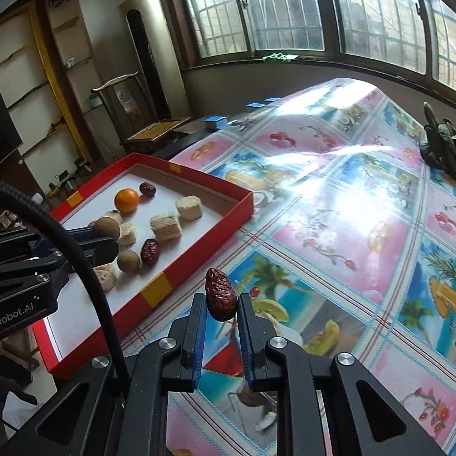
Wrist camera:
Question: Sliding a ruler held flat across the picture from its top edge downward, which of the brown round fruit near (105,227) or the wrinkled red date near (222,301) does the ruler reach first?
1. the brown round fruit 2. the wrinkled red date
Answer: 1

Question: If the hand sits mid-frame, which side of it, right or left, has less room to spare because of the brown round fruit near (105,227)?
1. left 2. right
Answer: 1

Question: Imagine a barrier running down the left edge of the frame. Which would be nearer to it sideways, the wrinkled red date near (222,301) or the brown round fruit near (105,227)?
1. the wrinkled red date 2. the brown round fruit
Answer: 2

